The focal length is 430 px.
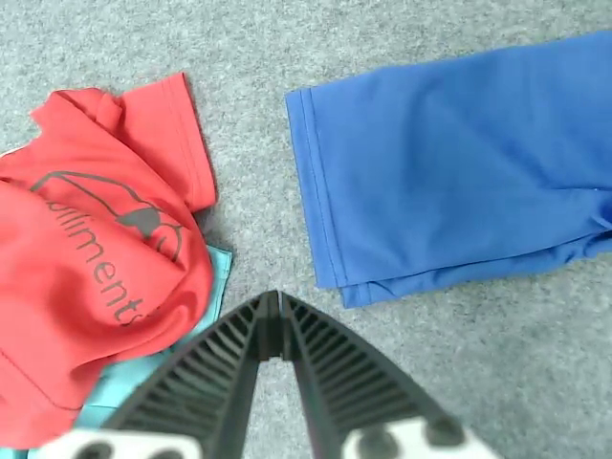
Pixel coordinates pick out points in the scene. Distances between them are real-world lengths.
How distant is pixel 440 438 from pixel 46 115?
0.998 feet

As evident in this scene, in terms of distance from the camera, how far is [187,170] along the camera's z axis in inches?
11.16

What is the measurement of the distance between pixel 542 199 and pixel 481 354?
9.6cm

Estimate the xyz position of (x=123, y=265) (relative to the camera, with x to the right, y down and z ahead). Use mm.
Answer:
(-92, 21, 230)

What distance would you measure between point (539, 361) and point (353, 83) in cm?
19.6

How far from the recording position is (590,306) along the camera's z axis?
0.252m

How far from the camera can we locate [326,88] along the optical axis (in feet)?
0.897

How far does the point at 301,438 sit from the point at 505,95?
0.782 ft

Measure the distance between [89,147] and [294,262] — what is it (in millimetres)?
148

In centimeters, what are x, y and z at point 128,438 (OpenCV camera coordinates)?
(-2.8, 3.5, 7.2)

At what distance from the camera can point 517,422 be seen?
24.4cm

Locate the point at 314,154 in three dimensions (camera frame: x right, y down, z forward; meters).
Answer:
(0.010, -0.044, 0.271)

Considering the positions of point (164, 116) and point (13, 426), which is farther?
point (164, 116)

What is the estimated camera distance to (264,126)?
0.942 feet

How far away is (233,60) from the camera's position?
0.971 feet

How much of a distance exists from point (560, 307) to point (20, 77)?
1.262ft

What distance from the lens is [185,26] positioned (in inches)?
11.94

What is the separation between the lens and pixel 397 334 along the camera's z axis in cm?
26.1

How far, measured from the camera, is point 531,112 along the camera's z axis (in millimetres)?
259

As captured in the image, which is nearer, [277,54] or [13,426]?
[13,426]
